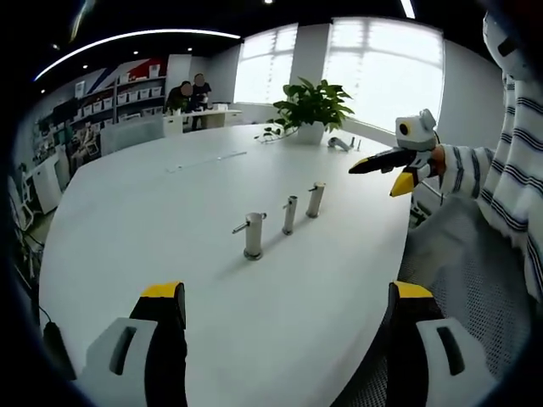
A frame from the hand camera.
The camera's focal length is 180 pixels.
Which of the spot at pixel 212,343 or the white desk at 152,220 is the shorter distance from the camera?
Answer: the spot at pixel 212,343
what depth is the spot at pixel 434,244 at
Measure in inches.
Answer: approx. 9.3 in
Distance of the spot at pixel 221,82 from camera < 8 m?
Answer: yes
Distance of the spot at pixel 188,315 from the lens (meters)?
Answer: approx. 0.147 m
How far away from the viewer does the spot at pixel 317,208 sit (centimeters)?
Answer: approx. 32.8 cm
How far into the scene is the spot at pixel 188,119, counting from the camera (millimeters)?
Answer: approx. 3693 mm
